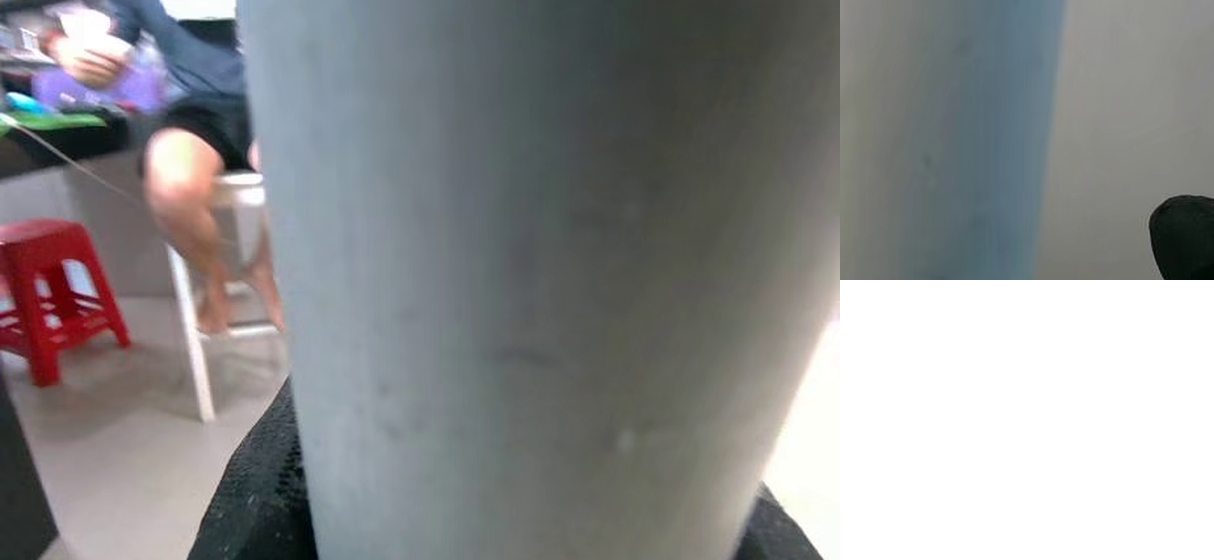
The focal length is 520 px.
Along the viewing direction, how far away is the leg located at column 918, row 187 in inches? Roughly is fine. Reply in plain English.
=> Somewhere near 2 inches.
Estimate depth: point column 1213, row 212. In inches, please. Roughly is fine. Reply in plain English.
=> Its depth is about 4 inches.
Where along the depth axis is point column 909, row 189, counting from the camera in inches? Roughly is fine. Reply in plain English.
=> 2 inches or so.
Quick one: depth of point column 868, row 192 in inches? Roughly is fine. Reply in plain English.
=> Approximately 2 inches.
